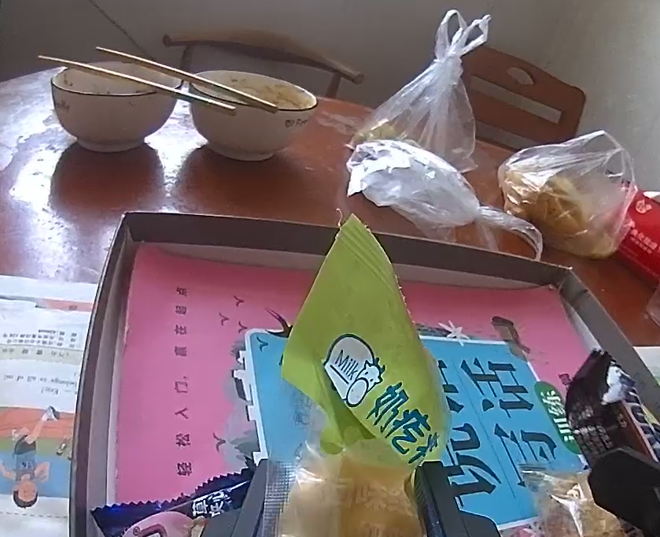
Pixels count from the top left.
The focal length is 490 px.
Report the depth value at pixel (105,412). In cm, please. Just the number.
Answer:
16.1
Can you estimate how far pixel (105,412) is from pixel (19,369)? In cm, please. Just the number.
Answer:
6.1
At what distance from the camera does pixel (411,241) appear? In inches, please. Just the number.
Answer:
11.5
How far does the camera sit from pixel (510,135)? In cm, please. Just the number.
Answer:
124.8
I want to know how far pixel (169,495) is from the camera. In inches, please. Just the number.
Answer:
6.0
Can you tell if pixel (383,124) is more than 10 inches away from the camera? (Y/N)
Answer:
Y
